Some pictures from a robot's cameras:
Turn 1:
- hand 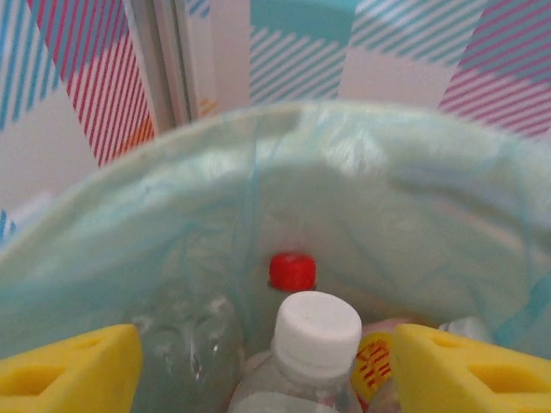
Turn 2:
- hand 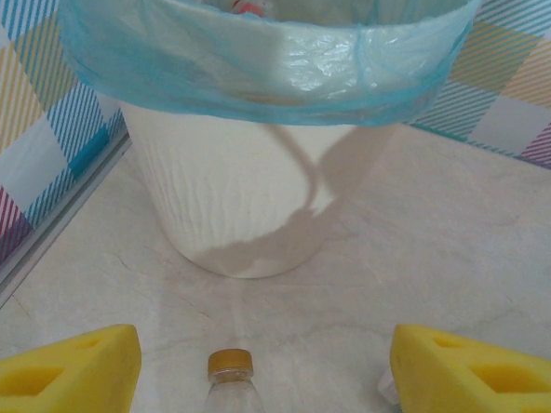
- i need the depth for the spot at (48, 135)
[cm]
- Estimated at 42.5 centimetres.
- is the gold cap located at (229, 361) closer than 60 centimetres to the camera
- yes
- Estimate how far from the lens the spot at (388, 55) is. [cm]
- Close to 17.1 centimetres.
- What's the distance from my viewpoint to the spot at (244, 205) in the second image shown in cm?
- About 27.5 centimetres from the camera.
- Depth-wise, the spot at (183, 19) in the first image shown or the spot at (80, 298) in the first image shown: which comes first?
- the spot at (80, 298) in the first image shown
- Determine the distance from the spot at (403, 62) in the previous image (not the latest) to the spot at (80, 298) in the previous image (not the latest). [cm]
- The distance is about 28.9 centimetres.
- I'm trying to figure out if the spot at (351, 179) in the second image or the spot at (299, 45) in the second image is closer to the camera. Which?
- The spot at (299, 45) in the second image is nearer.
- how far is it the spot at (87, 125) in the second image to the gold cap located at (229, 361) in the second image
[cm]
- roughly 37.3 centimetres
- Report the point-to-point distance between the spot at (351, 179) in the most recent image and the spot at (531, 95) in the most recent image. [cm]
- Looks like 42.1 centimetres.
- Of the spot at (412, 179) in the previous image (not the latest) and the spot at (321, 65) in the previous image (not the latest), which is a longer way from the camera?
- The spot at (321, 65) in the previous image (not the latest).
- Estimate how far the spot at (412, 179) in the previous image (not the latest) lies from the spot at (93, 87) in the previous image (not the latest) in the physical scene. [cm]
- About 25.2 centimetres apart.
